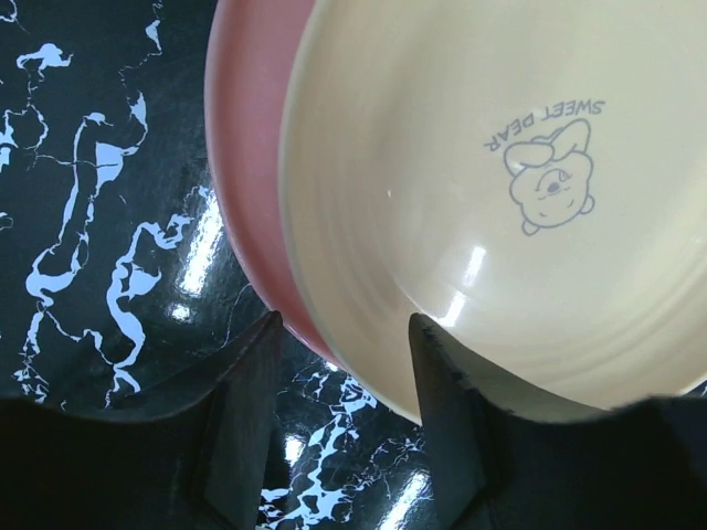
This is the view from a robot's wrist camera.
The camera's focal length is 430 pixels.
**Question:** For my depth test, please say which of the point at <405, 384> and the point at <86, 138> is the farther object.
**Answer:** I'd go with the point at <86, 138>.

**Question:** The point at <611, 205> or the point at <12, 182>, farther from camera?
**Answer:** Looks like the point at <12, 182>.

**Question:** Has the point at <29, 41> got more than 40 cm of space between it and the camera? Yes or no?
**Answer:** No

